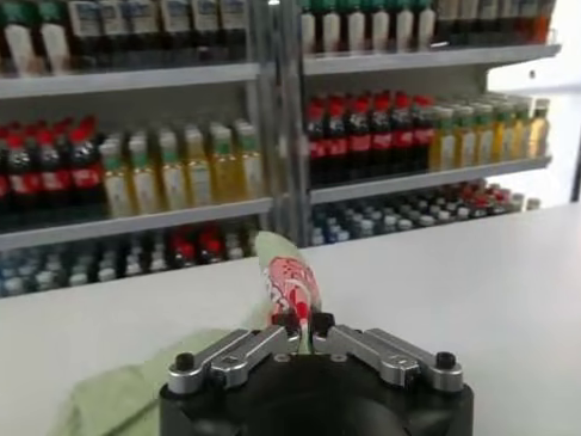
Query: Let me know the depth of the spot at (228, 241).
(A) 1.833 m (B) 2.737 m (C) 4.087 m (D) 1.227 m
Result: (D)
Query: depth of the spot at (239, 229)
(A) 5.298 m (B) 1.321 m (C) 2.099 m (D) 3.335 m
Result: (B)
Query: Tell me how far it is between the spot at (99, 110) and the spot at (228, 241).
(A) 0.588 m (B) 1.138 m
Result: (A)
